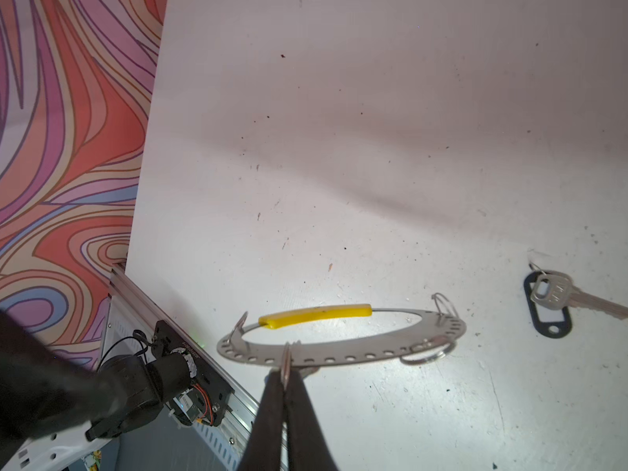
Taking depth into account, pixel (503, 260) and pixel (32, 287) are 73.4 centimetres apart.
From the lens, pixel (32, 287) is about 44.2 centimetres away.
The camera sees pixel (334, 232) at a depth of 31.6 centimetres.
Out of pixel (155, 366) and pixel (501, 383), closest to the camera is pixel (501, 383).
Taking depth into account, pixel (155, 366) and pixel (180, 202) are 25.3 centimetres apart.
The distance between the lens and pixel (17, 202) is 39.3 centimetres.
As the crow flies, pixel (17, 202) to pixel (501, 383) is 71.1 centimetres.
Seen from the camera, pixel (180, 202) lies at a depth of 44.5 centimetres.
